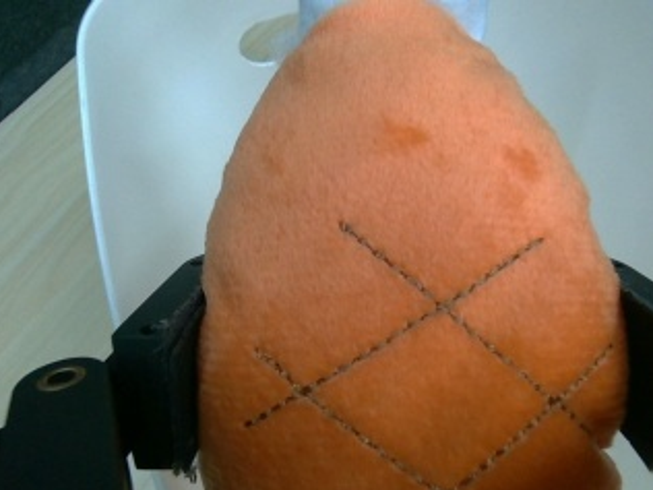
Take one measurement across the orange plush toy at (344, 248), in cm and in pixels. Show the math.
Physical size ~ 6.3 cm
Endpoints: (205, 248), (600, 248)
Apparent size = 600 - 205 = 395 px
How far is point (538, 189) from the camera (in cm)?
6.6
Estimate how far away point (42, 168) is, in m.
0.288
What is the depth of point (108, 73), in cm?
14.8
